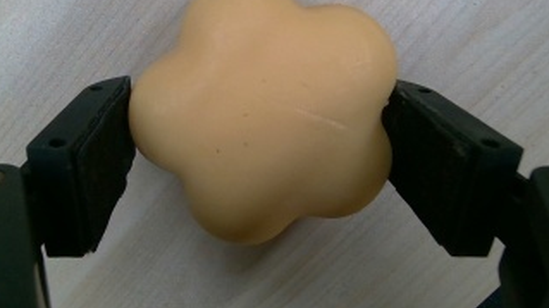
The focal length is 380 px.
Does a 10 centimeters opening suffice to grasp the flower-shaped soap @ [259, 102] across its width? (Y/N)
Y
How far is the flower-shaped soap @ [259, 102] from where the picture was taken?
Somewhere near 7.5 centimeters.
